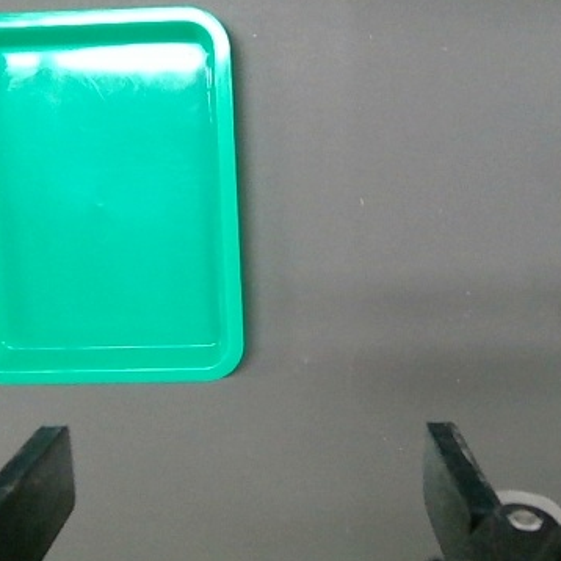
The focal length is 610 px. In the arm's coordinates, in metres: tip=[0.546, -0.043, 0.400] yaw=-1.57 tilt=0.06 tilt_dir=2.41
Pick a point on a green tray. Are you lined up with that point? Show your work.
Green tray: at (88, 190)
Going straight down, the gripper lands at: (295, 244)
Offset right in the picture ≈ -0.191 m
Offset up in the picture ≈ 0.053 m
Picture right, in the arm's axes = (cos(yaw), sin(yaw)) = (cos(-1.57), sin(-1.57)) = (0.001, -1.000)
Picture up, in the arm's axes = (-sin(yaw), cos(yaw)) = (1.000, 0.001)
Move = offset right * picture right + offset up * picture up = -0.191 * (0.001, -1.000) + 0.053 * (1.000, 0.001) = (0.053, 0.191) m
Target = tip + move = (0.546, -0.043) + (0.053, 0.191) = (0.599, 0.148) m
Distance to move = sqrt(0.053^2 + 0.191^2) = 0.198 m
Lined up (within 0.02 m)? 0.198 >= 0.02, so no
